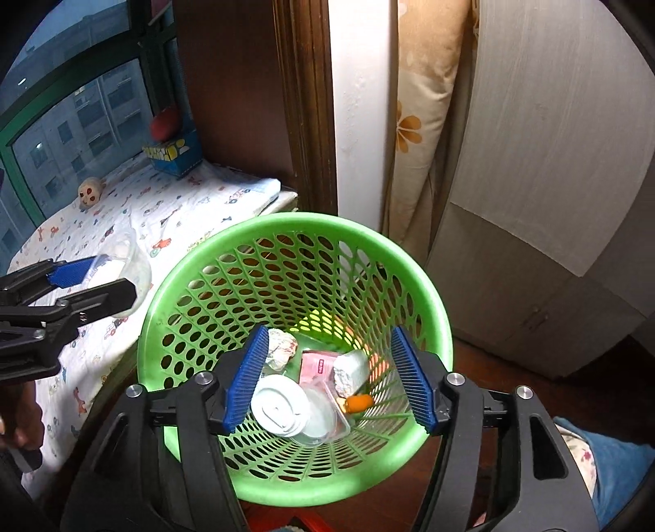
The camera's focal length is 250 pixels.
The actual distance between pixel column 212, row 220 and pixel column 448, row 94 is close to 52.3 centimeters.
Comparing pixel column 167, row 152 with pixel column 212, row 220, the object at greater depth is pixel column 167, row 152.
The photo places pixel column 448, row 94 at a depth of 40.1 centimeters.
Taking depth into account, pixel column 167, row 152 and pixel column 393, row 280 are 52.2 centimeters apart.
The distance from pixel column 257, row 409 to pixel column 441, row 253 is 53.1 centimeters.
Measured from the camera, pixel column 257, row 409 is 30.0 centimeters away.
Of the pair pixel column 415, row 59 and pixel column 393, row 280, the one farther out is pixel column 415, row 59.
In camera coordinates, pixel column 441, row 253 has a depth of 59.0 centimeters.
